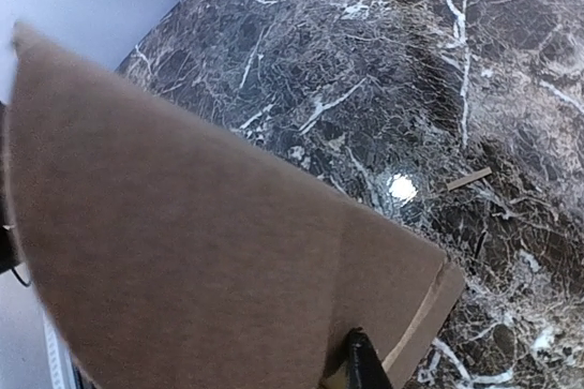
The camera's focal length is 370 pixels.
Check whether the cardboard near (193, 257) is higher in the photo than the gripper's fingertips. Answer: yes
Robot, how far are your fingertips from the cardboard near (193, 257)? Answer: around 2.2 in
